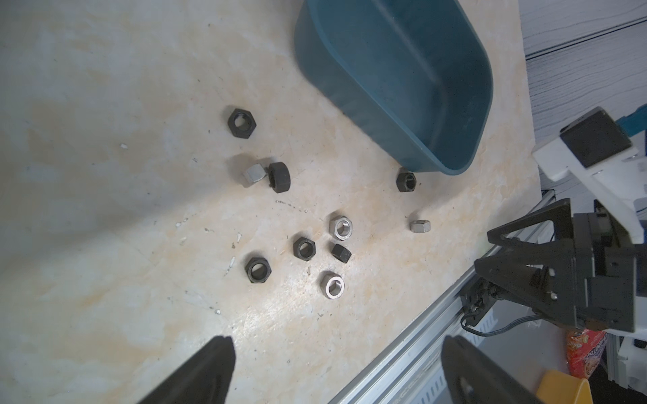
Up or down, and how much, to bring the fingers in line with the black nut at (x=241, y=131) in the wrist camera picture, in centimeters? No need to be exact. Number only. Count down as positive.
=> -6
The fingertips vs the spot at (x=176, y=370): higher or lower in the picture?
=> higher
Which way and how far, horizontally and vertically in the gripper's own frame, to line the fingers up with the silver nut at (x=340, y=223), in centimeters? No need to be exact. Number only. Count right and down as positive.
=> [+1, +4]
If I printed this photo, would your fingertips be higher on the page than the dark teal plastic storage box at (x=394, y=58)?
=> no
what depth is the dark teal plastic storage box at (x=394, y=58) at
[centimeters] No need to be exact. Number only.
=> 29
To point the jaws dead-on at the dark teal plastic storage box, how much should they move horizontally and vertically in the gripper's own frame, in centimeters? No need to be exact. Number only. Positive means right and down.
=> [+8, -12]
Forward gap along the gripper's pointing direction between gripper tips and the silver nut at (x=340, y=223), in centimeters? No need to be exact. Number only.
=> 16
